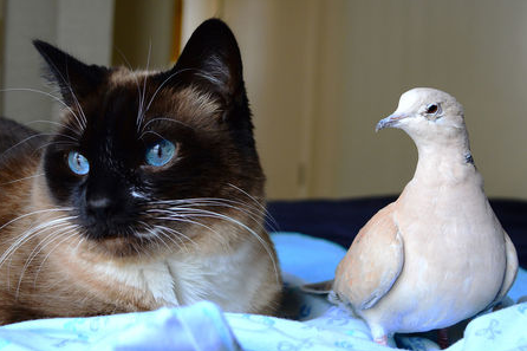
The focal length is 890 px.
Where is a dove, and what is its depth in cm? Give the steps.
Pixel: (428, 234)
Endpoints: (411, 331), (451, 97)
Apparent size = sqrt((451 - 411)^2 + (331 - 97)^2) = 237 px
Real size ≈ 16.0 cm
Depth = focal length * real size / apparent size = 890 * 16.0 / 237 = 60.1 cm
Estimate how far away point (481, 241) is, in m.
0.594
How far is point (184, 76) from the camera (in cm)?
71.6
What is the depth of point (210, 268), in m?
0.690
